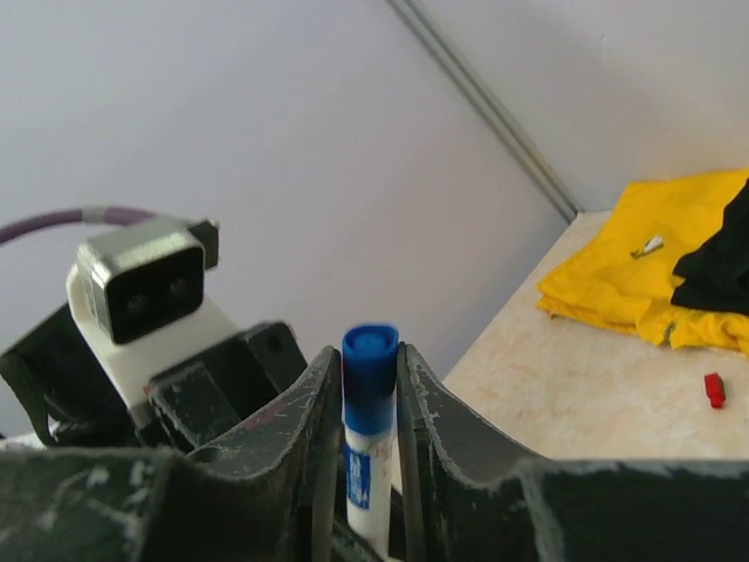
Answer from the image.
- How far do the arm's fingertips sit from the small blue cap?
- 0.3 inches
